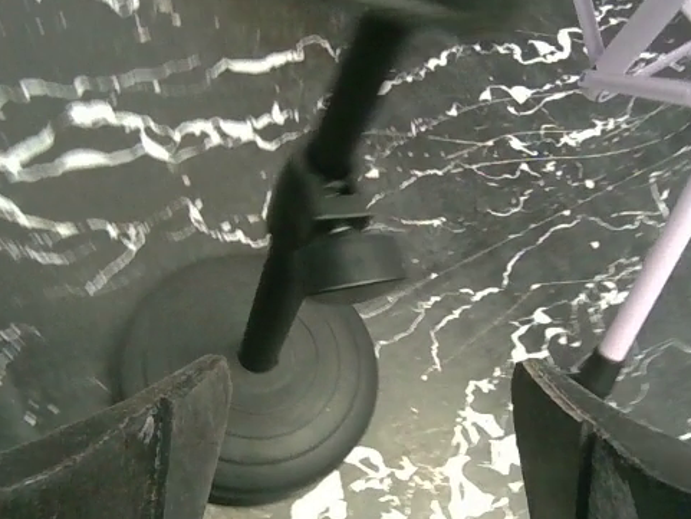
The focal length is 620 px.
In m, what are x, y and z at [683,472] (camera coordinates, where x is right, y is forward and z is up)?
(0.042, 0.072, -0.026)

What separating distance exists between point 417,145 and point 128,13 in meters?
0.178

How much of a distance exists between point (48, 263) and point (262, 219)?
99mm

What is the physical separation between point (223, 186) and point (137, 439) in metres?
0.239

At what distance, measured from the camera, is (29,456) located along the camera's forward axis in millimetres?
88

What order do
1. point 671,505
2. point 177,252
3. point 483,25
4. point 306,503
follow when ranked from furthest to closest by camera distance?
point 177,252, point 306,503, point 483,25, point 671,505

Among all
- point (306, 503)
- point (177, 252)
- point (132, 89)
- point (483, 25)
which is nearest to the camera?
point (483, 25)

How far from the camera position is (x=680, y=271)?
388mm

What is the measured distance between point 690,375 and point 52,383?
33.4 cm

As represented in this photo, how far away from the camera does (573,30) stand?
1.601ft

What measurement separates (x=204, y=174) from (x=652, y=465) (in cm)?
28.2

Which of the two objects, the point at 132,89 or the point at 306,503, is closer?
the point at 306,503

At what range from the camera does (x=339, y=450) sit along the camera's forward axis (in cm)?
27.2

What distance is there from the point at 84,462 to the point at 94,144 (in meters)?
0.262

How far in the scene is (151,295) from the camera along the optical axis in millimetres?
286

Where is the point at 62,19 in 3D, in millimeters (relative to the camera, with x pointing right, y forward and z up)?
(-149, 352, 127)

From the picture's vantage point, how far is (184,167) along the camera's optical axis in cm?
32.5

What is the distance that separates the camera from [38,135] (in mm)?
312

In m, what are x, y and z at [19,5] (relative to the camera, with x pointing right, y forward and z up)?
(-0.169, 0.348, 0.132)

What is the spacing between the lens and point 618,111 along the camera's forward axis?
0.453 m

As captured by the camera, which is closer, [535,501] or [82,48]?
[535,501]

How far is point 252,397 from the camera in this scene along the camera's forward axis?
0.273 meters

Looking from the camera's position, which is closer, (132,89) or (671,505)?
(671,505)
